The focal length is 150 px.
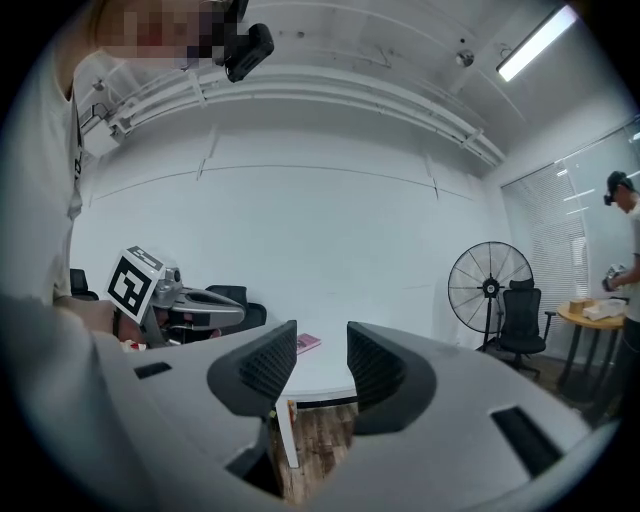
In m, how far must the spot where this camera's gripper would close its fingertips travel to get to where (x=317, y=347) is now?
0.98

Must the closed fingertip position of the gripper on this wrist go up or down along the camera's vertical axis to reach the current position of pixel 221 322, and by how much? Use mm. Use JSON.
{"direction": "down", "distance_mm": 45}

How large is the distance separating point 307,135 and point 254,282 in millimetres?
1586

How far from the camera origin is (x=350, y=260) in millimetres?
1261

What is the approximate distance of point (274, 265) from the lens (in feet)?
3.87

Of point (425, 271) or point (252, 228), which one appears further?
point (425, 271)

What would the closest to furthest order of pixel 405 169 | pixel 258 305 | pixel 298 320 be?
pixel 258 305 < pixel 298 320 < pixel 405 169

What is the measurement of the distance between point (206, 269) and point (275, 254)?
24.85 inches

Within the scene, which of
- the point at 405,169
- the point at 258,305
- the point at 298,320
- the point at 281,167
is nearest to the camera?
the point at 258,305

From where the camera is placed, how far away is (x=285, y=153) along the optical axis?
1328 mm

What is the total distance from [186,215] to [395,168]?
222.6 cm

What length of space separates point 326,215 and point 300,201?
0.26 metres

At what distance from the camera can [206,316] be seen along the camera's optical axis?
0.17 m

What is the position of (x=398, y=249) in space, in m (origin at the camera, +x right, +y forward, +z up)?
(0.726, 1.334, 0.028)

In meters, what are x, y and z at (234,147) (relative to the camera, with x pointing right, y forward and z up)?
(-0.925, 1.280, 1.115)

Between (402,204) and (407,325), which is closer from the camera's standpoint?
(407,325)

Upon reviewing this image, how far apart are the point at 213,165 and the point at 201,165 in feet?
0.51

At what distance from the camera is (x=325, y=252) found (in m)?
1.24

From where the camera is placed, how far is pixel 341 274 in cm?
123.6

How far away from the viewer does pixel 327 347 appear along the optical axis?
0.91 m

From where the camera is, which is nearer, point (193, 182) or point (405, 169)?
point (193, 182)

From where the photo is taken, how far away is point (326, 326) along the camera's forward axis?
3.824ft

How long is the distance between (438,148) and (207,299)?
9.760ft

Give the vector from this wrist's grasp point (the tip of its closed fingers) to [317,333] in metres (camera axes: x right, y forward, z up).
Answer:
(-0.027, 1.038, -0.610)

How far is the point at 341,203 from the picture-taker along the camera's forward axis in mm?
1319

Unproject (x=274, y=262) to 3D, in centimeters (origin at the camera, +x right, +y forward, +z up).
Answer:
(-38.0, 118.3, -8.1)

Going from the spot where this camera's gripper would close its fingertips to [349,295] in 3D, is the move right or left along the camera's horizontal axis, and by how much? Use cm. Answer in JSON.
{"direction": "right", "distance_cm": 23.9}
